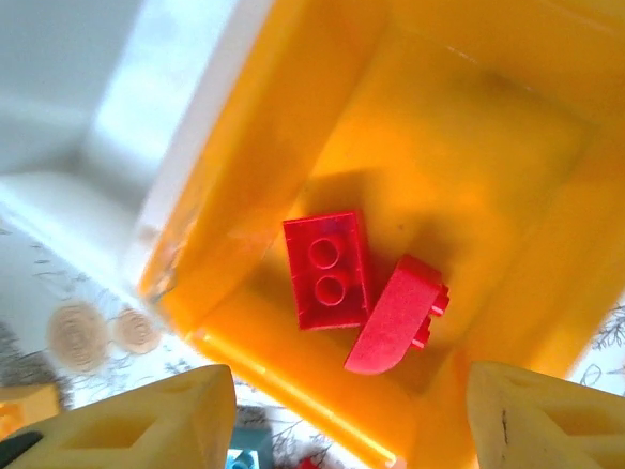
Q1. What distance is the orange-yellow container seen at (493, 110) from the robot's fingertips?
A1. 5.3 inches

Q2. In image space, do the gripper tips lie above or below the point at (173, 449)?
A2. above

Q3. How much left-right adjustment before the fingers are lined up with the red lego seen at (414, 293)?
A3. right 1.0 inches

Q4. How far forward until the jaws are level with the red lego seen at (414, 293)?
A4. 2.5 inches

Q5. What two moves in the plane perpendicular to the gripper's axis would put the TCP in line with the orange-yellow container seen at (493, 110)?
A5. right 2.5 inches; up 1.6 inches

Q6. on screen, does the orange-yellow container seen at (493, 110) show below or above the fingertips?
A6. above

